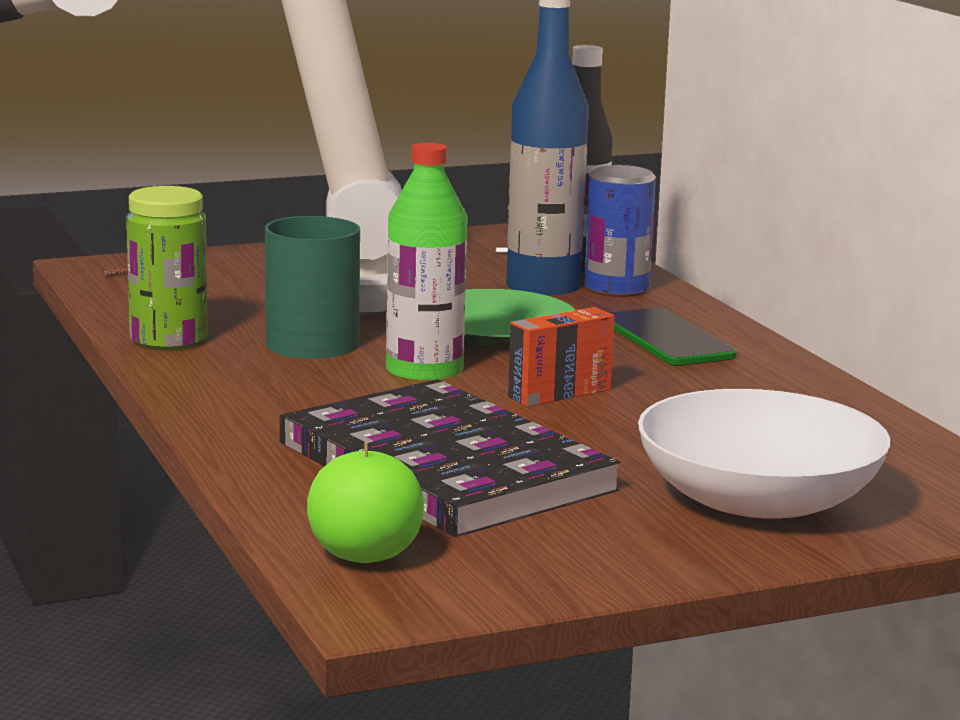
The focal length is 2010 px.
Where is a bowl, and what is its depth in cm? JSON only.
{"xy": [762, 448], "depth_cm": 158.3}
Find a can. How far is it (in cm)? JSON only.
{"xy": [619, 230], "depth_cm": 199.6}
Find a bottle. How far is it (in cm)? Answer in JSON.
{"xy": [548, 165], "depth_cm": 197.8}
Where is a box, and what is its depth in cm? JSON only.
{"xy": [560, 356], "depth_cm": 170.8}
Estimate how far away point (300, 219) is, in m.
1.851
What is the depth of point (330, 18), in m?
1.867
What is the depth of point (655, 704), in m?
2.511
